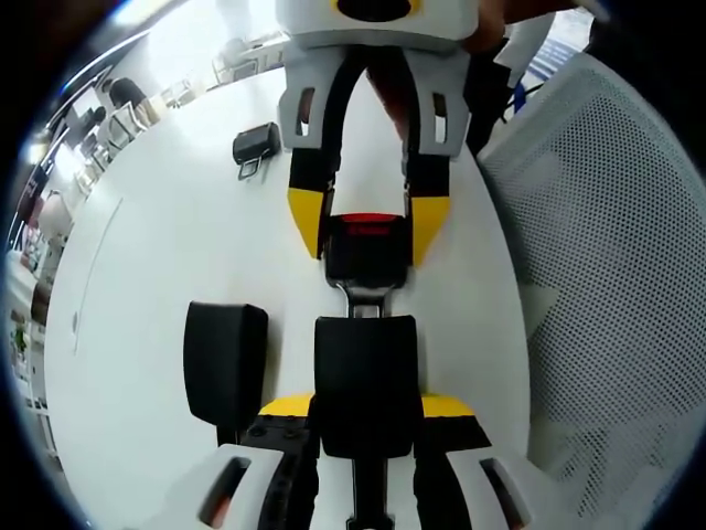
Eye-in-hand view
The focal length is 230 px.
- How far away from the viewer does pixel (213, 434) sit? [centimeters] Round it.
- That's 11 cm.
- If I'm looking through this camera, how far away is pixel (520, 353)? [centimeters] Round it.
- 13 cm from the camera.
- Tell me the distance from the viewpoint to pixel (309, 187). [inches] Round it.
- Around 5 in.
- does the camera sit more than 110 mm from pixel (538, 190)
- Yes
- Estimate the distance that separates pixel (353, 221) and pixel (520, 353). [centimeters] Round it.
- That's roughly 14 cm.
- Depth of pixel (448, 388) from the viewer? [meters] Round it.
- 0.12 m from the camera.
